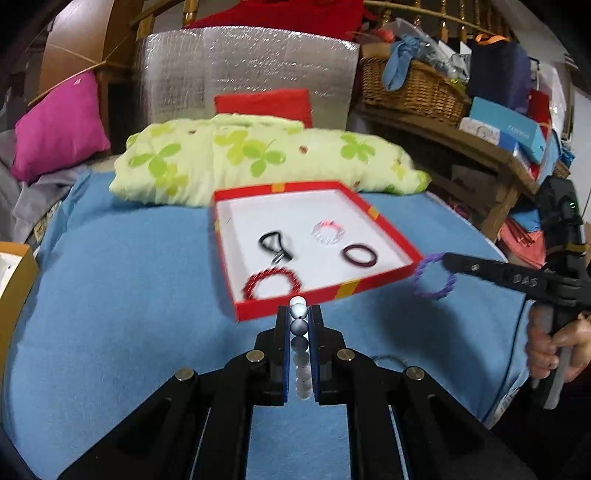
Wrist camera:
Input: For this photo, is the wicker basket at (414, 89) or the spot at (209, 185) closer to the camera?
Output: spot at (209, 185)
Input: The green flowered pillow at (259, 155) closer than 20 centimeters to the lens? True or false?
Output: False.
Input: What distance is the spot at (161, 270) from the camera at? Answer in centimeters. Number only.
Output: 26.7
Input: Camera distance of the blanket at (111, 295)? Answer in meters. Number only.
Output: 0.217
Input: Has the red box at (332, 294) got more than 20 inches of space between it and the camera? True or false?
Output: False.
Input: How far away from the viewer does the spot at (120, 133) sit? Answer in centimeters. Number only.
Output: 66.0
